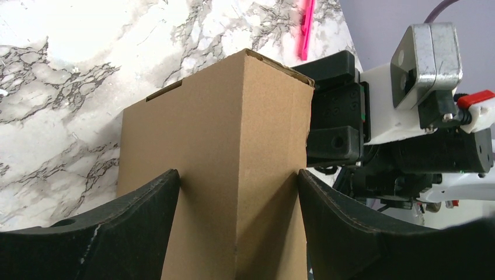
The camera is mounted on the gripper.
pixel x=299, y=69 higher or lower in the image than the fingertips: higher
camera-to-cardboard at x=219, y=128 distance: 4.9 inches
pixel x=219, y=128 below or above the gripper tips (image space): above
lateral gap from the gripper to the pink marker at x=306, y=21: 4.7 inches right
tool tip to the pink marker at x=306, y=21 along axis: 15.8 inches
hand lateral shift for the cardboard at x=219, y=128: 0.3 inches left
